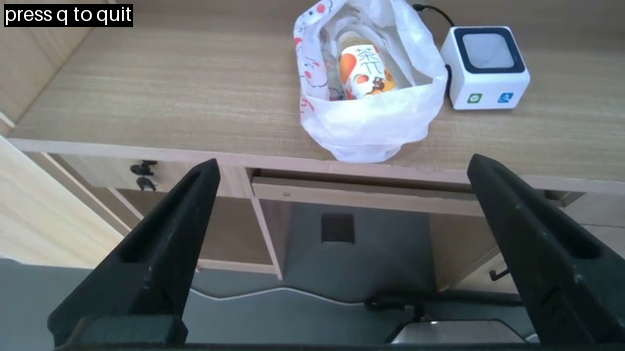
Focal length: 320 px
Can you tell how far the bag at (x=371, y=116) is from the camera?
14.1 inches

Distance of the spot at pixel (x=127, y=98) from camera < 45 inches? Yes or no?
Yes

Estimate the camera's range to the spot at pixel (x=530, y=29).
23.4 inches

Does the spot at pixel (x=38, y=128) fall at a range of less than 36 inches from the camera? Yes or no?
Yes

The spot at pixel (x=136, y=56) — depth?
21.1 inches

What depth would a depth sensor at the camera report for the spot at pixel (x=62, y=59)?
20.4 inches

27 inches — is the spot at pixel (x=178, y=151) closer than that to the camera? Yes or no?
Yes

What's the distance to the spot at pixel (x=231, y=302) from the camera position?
39.4 inches

